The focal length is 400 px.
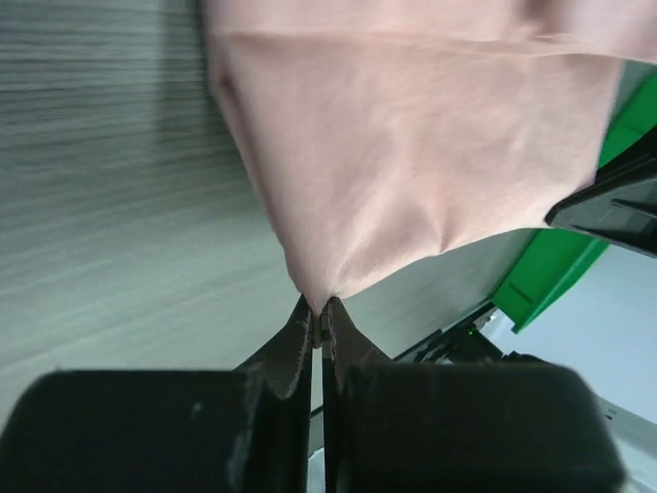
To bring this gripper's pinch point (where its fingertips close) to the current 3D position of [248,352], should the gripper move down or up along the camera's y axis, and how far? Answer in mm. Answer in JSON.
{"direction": "down", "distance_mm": 43}

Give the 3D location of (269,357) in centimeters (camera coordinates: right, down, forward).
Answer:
(-1.3, 2.3, 8.5)

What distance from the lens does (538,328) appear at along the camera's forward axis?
82.2 centimetres

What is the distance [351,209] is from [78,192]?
8.8 cm

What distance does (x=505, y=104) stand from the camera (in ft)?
0.626

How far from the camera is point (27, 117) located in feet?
0.311

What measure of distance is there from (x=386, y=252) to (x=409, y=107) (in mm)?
59

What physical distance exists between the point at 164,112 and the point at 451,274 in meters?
0.340

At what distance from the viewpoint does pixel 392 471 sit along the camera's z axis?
29 millimetres

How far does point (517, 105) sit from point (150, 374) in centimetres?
21.0

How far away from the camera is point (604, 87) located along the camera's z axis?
0.216 metres

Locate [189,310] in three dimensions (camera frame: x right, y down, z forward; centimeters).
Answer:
(-6.2, 2.7, 17.8)

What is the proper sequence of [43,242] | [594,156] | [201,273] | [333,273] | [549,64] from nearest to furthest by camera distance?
1. [43,242]
2. [333,273]
3. [201,273]
4. [549,64]
5. [594,156]

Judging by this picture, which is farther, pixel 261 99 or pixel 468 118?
pixel 468 118

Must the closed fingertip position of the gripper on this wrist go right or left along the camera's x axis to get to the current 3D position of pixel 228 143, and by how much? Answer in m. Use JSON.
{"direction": "left", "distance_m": 0.031}

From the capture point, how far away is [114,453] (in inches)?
1.16

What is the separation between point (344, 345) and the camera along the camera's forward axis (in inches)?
3.63

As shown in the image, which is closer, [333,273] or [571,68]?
[333,273]

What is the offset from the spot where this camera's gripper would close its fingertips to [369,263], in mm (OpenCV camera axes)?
(19, -12, 11)

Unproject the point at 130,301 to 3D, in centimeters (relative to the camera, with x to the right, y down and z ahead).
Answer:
(-7.5, 2.0, 15.2)

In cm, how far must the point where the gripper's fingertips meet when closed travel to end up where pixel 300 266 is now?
1.7

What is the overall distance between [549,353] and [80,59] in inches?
36.04

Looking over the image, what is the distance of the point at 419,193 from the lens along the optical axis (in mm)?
179

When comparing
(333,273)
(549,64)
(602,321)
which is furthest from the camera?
(602,321)

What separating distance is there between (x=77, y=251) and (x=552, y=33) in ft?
0.685

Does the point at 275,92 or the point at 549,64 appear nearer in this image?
the point at 275,92

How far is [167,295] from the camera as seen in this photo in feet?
0.536
